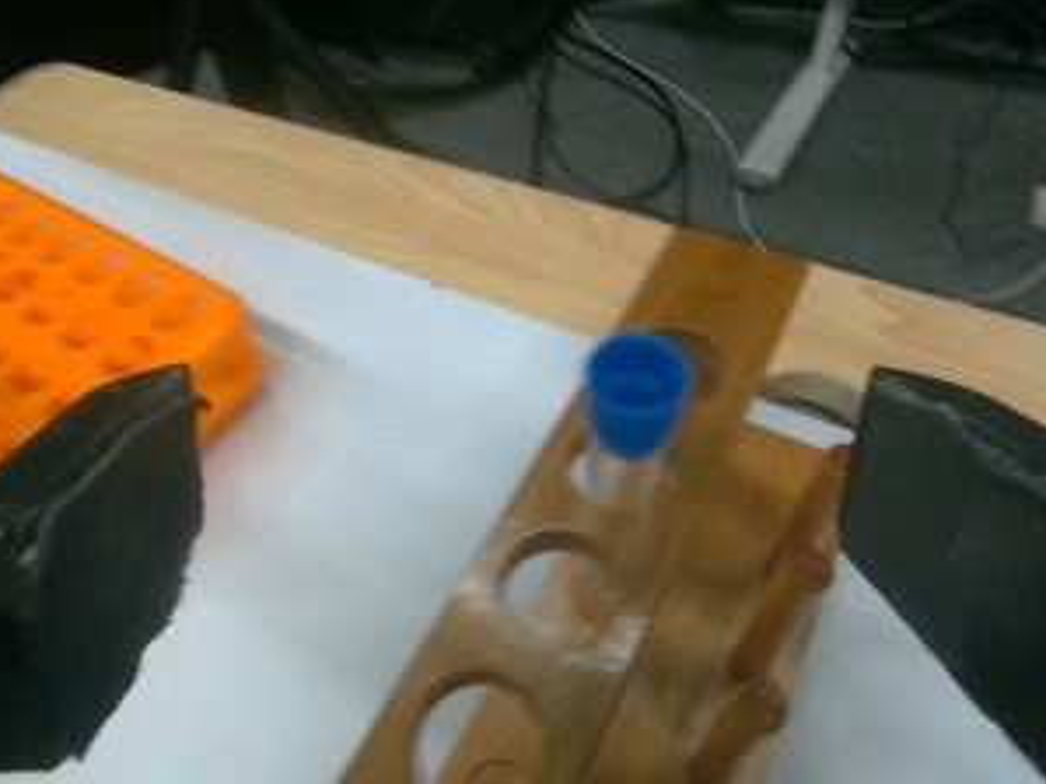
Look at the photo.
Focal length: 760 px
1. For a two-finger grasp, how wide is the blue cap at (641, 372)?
0.015 metres
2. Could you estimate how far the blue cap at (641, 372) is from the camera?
0.122 metres
